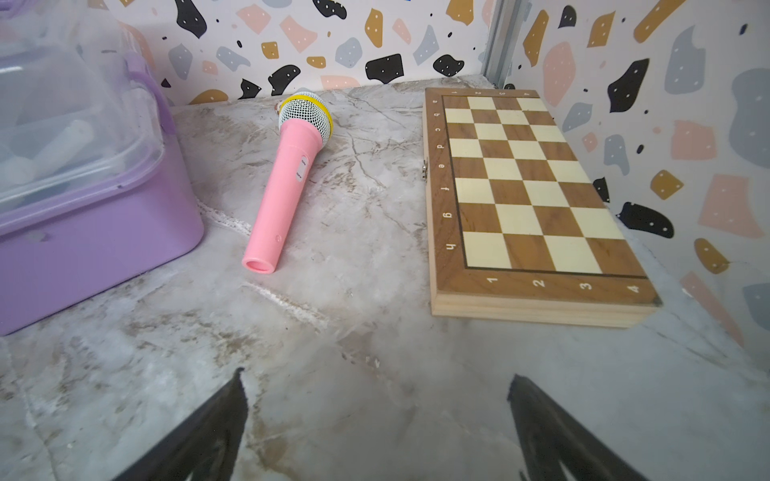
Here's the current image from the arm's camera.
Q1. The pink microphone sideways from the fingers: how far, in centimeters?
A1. 7.6 to the left

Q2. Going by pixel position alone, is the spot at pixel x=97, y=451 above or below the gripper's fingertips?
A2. below

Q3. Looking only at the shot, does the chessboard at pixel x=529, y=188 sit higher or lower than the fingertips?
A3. higher

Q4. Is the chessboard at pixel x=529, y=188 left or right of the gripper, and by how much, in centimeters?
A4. 11.0 to the right

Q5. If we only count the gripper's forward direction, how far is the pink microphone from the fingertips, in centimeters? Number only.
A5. 15.2

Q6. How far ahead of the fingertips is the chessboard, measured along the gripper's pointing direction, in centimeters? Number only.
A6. 13.4

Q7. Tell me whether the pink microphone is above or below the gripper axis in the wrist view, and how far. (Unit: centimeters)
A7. 3.2 up

